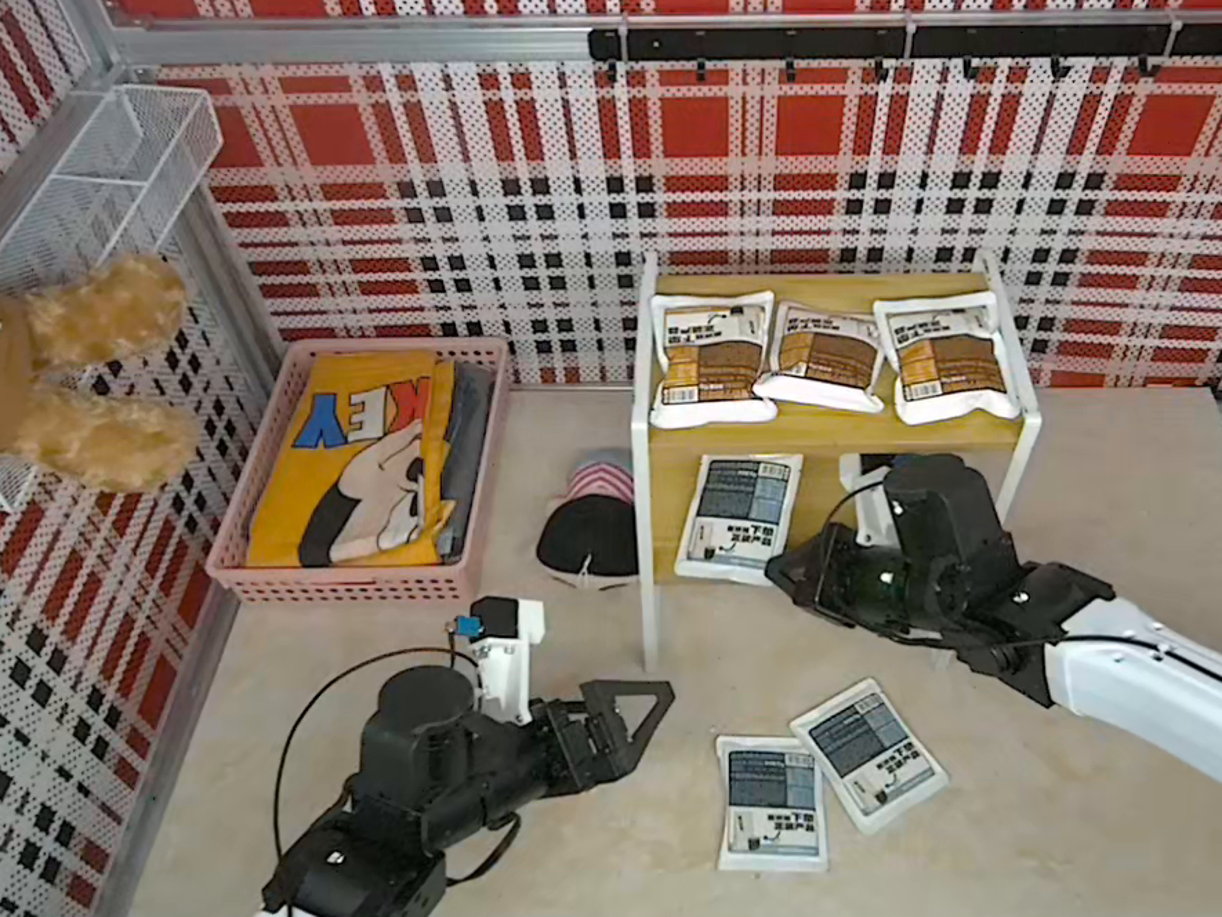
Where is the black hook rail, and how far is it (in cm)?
(703, 49), 90.5 cm
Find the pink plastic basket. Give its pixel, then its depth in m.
(227, 561), 1.015 m
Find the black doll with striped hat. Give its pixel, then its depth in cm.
(590, 539), 98.9 cm
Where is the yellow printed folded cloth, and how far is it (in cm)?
(362, 471), 106.1 cm
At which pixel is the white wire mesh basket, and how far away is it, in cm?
(112, 162), 91.5 cm
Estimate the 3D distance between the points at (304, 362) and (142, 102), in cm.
32.2
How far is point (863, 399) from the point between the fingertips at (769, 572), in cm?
17.8
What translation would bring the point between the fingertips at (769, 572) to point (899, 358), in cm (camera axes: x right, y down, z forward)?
9.6, -16.9, -6.9
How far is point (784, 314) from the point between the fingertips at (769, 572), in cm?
21.2
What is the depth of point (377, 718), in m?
0.592
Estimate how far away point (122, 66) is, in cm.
91.4
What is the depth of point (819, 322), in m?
0.790
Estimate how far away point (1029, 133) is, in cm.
102.9
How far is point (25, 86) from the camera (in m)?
0.827
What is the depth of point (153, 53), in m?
0.908
